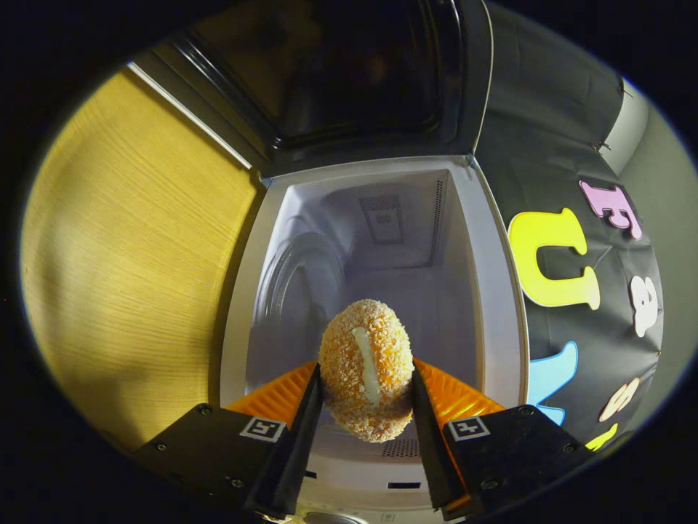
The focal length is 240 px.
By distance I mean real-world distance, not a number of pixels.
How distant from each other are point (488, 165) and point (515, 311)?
0.625m

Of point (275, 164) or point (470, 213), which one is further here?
point (275, 164)

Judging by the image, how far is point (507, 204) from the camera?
0.513 metres

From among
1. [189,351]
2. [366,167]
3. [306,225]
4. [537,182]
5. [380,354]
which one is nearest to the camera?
[380,354]

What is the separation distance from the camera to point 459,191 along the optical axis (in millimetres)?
152

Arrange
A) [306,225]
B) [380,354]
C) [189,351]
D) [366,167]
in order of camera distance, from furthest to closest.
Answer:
[306,225]
[366,167]
[189,351]
[380,354]

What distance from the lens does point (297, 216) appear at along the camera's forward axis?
0.233m

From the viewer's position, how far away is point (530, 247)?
0.388 metres

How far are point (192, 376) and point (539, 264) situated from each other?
0.594m

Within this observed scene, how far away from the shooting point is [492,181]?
52.0cm

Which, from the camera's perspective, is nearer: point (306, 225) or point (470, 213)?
point (470, 213)

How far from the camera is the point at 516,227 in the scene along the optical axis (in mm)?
414

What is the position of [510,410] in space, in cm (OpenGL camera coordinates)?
(6.3, -6.7, -5.6)

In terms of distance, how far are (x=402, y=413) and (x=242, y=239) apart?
8.26 inches

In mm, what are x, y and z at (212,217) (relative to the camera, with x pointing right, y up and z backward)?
(-121, 44, -176)

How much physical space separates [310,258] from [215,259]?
0.368 ft

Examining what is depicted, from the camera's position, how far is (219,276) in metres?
0.180

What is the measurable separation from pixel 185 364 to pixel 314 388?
11.3 centimetres

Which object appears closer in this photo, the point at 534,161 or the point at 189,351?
the point at 189,351

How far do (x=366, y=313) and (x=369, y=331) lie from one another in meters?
0.012

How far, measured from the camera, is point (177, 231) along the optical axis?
0.140 m

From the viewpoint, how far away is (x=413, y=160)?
0.595ft

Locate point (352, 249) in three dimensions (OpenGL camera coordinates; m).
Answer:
(0.006, 0.021, -0.331)
